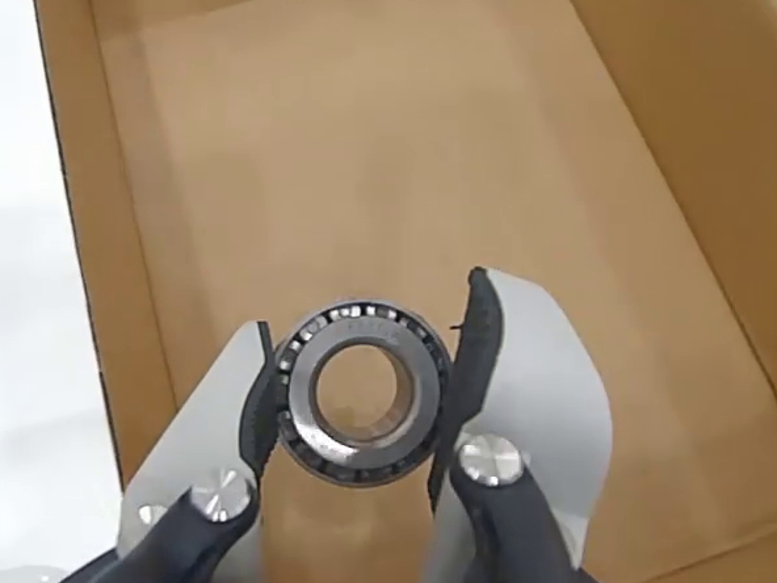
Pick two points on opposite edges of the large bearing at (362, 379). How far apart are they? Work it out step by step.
Actual size ≈ 3.7 cm
Opposite edges: (362, 301), (362, 485)
Size in pixels = 485 - 301 = 184 px
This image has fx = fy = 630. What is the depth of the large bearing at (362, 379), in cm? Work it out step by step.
Distance from the camera = focal length * actual size / size in pixels = 630 * 3.7 / 184 = 12.7 cm
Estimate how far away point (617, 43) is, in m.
0.238
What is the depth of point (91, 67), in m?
0.239
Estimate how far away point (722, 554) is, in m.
0.193
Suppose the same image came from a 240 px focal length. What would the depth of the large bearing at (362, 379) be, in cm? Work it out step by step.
Distance from the camera = focal length * actual size / size in pixels = 240 * 3.7 / 184 = 4.8 cm
